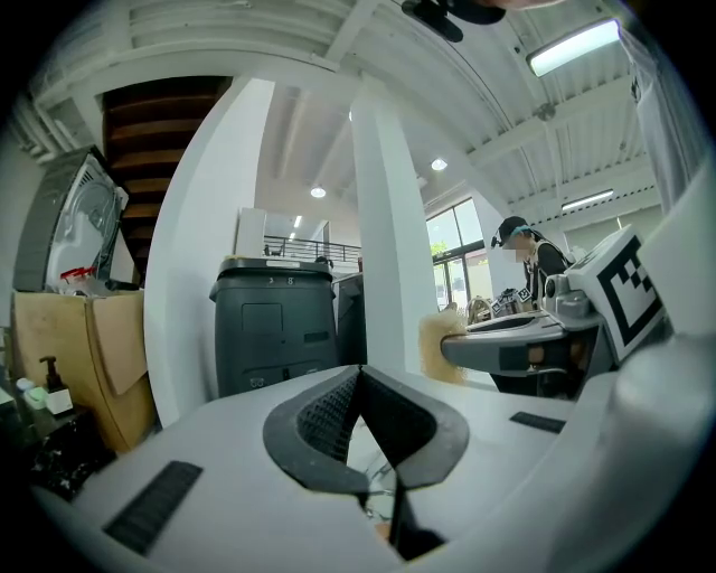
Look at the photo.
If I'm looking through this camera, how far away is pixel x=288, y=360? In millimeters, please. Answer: 729 mm
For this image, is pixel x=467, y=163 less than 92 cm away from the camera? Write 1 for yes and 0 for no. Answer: 0
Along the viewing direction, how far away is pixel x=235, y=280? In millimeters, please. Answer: 686 mm
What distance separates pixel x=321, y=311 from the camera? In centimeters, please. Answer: 84.5 cm
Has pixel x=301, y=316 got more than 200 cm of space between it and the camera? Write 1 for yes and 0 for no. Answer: 0
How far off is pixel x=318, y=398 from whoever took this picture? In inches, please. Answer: 2.8 in
